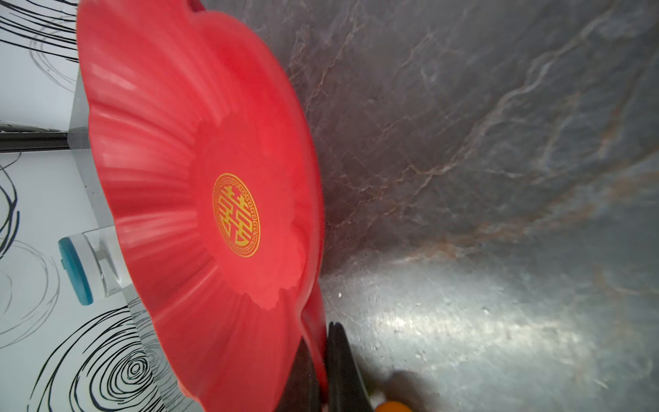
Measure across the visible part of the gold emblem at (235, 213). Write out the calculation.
Physical span ≈ 5.9 cm
Edge pixels: (223, 174), (249, 256)
Apparent span = √((249 − 223)² + (256 − 174)²) = 86 px
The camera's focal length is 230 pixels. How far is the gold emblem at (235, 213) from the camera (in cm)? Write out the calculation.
Distance from the camera = focal length × physical span ÷ apparent span = 230 × 5.9 ÷ 86 = 15.8 cm
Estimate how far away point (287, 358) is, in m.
0.131
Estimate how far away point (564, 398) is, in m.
0.088
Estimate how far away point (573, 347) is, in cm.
8.3
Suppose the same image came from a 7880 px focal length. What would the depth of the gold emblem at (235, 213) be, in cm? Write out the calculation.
Distance from the camera = focal length × physical span ÷ apparent span = 7880 × 5.9 ÷ 86 = 540.6 cm
